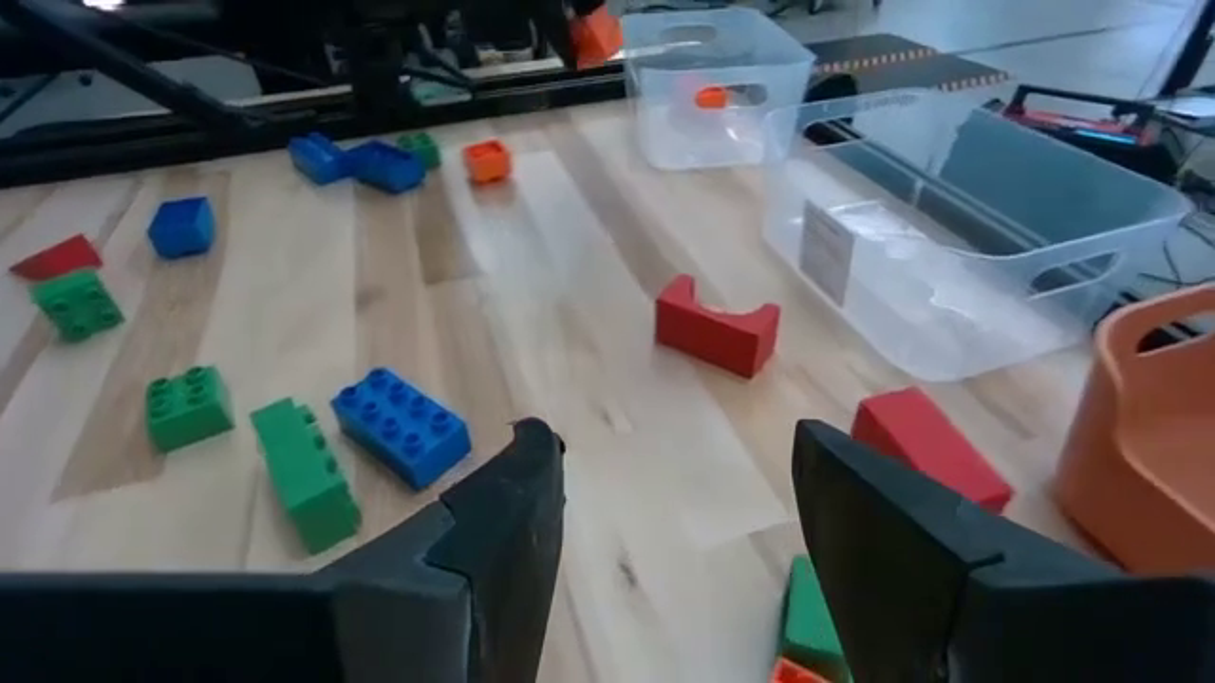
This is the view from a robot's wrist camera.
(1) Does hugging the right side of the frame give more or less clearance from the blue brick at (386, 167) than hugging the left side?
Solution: more
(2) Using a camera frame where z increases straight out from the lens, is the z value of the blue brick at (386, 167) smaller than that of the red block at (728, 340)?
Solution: no
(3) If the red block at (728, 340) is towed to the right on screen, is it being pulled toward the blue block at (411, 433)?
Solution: no
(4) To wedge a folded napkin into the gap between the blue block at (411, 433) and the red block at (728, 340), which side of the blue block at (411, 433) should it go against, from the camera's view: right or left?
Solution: right
